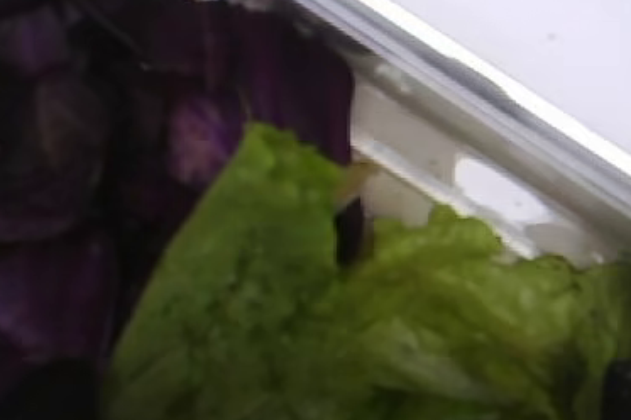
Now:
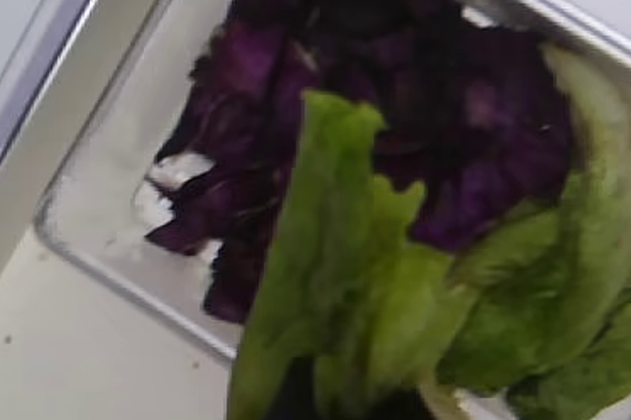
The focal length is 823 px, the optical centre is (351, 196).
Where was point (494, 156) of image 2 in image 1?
hidden
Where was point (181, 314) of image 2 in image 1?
out of view
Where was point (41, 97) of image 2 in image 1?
out of view
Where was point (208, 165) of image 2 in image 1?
out of view
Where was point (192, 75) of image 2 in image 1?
out of view
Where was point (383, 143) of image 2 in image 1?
[5, 216]
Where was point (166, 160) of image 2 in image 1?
out of view
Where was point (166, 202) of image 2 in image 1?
out of view
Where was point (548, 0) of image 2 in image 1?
out of view
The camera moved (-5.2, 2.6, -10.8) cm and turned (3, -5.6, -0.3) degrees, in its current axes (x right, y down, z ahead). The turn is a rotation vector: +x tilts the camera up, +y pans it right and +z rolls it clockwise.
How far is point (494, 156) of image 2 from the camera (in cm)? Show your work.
In image 1: hidden, so can't triangulate
Depth ≈ 24.8 cm
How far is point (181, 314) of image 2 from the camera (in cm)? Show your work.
In image 1: out of view, so can't triangulate
Depth ≈ 28.4 cm
